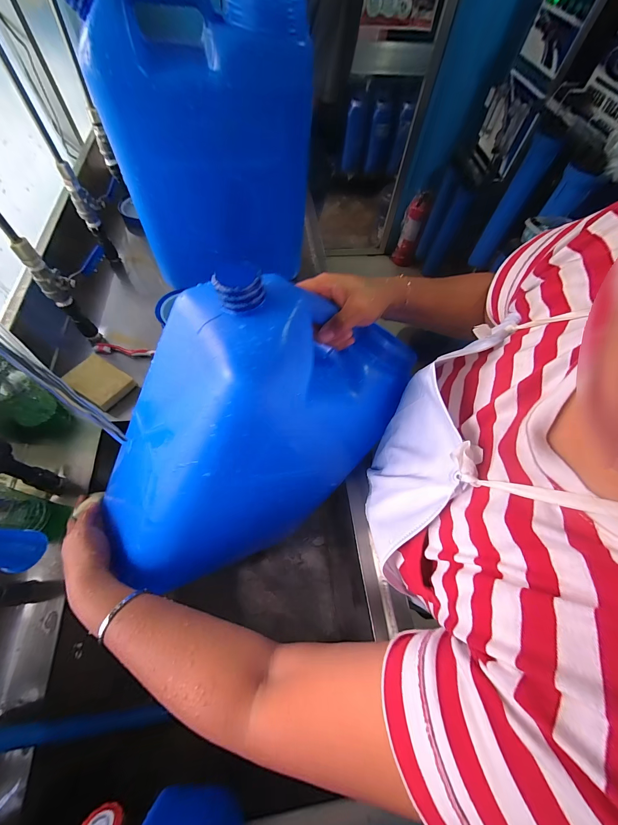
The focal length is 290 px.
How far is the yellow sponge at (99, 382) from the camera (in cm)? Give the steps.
Edges: (77, 365), (123, 398)
Real span ≈ 10.8 cm
Span in the image = √((123 − 77)² + (398 − 365)²) = 57 px
Distance from the camera = focal length × real span / span in the image = 290 × 10.8 / 57 = 54.9 cm
